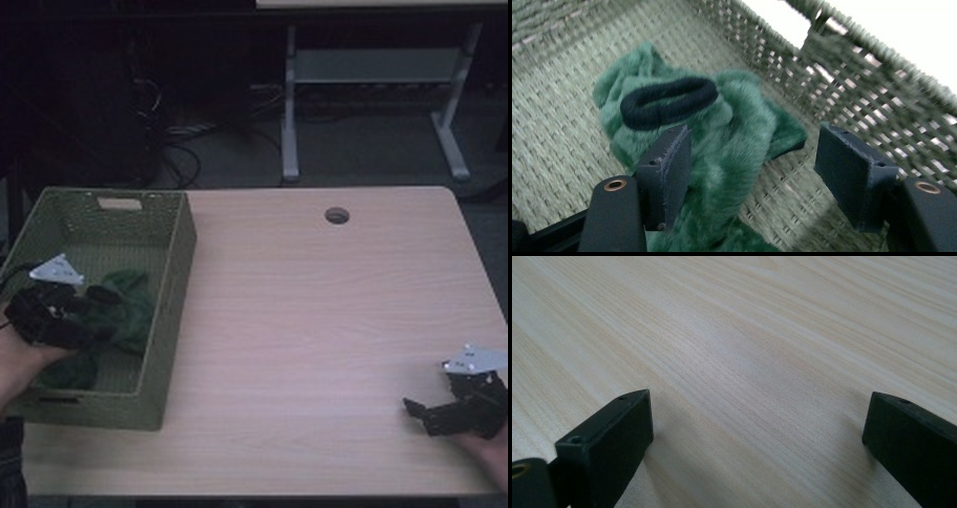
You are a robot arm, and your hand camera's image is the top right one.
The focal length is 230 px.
(1) From the camera's point of view, is the green fuzzy cloth at (x=732, y=141) more than 30 cm away? Reply YES or NO.
Solution: NO.
(2) Need depth of point (x=520, y=169) from the camera. In centimeters, please.
Solution: The camera is 20.8 cm from point (x=520, y=169).
(3) Compute the depth difference, point (x=525, y=191) minus point (x=845, y=177). In centimeters, please.
Solution: Just about 11.9 cm.
(4) Estimate how far from the lens point (x=924, y=158) is. In centimeters, please.
Solution: About 14.3 cm from the camera.
